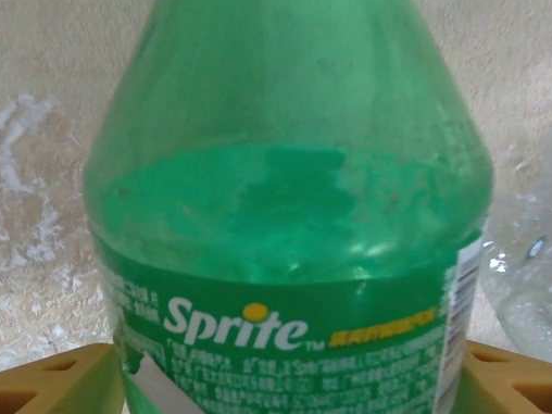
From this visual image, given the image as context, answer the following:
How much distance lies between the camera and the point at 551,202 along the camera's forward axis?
10.6 centimetres

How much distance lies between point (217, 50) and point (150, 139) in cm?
2.3

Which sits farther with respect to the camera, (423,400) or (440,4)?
(440,4)

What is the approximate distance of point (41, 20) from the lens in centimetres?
8.6

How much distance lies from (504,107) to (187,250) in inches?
3.17

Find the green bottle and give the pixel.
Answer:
[287,195]

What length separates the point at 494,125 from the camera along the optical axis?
97 mm

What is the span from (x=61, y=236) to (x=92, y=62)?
4.4 centimetres

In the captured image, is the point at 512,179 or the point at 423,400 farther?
the point at 512,179

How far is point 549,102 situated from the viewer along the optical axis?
96mm

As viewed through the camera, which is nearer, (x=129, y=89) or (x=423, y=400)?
(x=423, y=400)

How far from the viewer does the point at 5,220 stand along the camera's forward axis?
103mm

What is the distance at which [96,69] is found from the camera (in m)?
0.090

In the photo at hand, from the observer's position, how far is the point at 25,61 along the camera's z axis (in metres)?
0.089

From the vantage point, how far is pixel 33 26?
0.087m

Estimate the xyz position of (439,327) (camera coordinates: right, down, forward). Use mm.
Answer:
(24, 18, 62)

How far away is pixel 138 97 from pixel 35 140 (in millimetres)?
28

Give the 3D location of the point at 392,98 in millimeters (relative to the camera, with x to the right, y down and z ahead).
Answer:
(24, -22, 88)
